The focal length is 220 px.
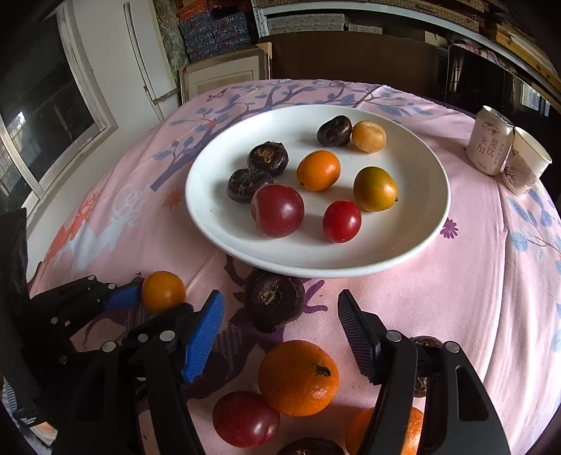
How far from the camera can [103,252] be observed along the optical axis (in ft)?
0.67

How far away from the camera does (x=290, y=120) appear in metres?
0.26

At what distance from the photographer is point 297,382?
3.37 inches

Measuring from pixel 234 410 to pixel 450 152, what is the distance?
36.6cm

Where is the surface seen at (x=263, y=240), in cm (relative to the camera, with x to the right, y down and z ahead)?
(-1.4, 0.1, 16.7)

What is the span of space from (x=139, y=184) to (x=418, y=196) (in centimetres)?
36.2

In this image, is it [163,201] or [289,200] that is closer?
[289,200]

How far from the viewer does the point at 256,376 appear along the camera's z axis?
121 mm

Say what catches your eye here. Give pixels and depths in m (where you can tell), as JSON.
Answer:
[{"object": "dark water chestnut", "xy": [274, 301]}, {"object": "red plum", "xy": [245, 418], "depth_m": 0.080}, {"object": "mandarin", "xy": [298, 378], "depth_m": 0.086}]

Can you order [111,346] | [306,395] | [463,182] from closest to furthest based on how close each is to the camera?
[111,346] → [306,395] → [463,182]

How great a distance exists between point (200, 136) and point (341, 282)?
327 mm

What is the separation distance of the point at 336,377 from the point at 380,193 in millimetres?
129

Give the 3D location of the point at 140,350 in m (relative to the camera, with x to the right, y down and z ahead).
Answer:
(-0.059, 0.047, 0.067)

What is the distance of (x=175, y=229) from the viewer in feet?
0.67

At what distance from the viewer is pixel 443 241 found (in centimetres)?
15.3

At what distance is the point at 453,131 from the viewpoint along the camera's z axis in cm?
25.1

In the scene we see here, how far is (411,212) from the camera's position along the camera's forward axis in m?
0.16

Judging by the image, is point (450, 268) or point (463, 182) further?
point (463, 182)
